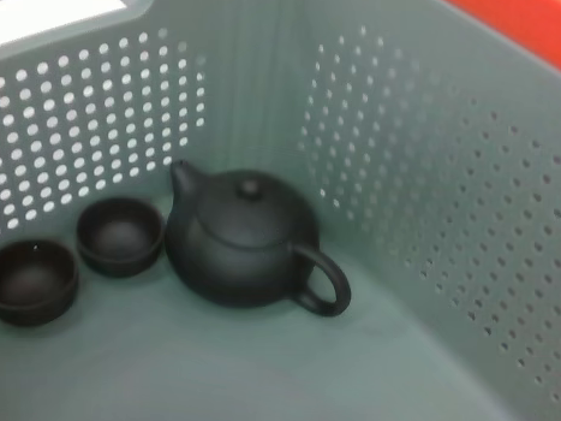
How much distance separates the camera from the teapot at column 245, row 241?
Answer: 0.371 m.
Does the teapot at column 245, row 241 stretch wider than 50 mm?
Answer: Yes.
